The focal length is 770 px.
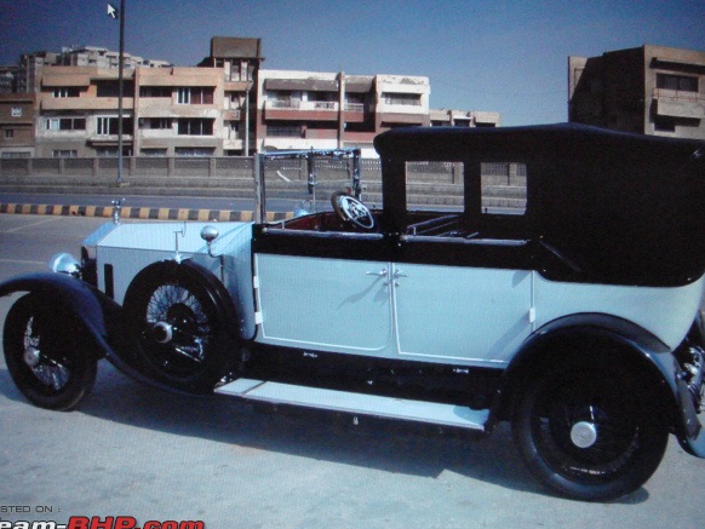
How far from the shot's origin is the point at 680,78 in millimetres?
51636

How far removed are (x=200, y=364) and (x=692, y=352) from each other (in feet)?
9.17

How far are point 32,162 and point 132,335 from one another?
1394 inches

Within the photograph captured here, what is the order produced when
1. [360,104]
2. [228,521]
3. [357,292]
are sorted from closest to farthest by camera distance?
[228,521] → [357,292] → [360,104]

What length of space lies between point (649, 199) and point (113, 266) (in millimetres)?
3501

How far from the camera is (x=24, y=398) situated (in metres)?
5.41

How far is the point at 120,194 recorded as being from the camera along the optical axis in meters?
30.4

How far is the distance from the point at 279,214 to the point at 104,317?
4.45ft

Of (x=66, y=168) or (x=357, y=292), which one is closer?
(x=357, y=292)

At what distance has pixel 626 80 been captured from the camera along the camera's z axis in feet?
170

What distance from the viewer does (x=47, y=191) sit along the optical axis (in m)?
30.8

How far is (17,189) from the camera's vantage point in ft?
103

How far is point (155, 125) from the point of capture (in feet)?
206

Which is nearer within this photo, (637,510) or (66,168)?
(637,510)

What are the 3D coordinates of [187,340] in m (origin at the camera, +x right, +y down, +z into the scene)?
(-1.00, 0.46, 4.69)

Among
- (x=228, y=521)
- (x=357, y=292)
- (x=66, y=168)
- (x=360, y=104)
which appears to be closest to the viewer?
(x=228, y=521)

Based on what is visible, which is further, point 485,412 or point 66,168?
point 66,168

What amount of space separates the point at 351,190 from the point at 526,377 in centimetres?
207

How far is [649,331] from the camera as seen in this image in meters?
3.77

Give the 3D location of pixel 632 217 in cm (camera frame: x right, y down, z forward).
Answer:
(137, -23, 377)

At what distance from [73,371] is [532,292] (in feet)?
9.82

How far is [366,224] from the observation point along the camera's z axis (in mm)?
4841

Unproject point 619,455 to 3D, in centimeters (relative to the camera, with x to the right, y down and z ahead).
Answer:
(130, 93, 375)
